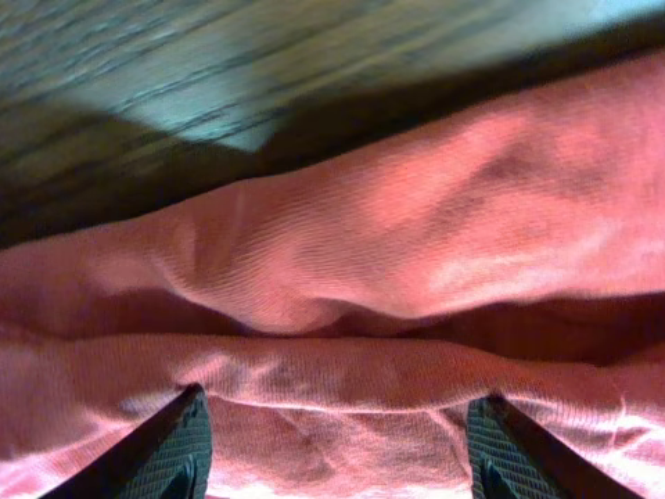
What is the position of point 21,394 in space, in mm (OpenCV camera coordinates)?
(-64, 30, 92)

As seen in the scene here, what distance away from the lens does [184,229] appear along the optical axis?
84 mm

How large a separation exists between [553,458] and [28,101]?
0.101 metres

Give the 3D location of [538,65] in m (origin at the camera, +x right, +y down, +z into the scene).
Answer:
(0.032, -0.028, 0.068)

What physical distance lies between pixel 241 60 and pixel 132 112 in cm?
2.2

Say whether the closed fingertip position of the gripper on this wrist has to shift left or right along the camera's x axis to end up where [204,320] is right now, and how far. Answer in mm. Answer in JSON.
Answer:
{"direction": "left", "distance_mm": 27}

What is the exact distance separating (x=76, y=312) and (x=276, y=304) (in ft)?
0.144

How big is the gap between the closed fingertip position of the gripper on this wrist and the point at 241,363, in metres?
0.023

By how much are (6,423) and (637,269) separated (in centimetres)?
12.7

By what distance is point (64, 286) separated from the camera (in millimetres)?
93

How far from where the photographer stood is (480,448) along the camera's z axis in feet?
0.282

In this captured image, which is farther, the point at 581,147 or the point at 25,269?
the point at 25,269

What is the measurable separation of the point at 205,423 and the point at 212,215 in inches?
1.68

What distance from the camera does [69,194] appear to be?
92mm

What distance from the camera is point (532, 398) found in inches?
3.36

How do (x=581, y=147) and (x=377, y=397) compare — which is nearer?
(x=581, y=147)

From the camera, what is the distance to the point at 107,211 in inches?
3.74

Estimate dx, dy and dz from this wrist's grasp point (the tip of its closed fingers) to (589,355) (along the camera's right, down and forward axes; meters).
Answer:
(0.056, -0.011, 0.002)

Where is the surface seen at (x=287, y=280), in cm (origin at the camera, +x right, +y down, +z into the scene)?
(-0.8, 0.6, 8.0)

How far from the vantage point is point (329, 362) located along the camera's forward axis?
0.089 meters

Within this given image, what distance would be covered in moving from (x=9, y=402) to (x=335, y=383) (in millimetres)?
68

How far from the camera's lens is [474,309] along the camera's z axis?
89 mm

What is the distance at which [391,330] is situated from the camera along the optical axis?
0.301ft
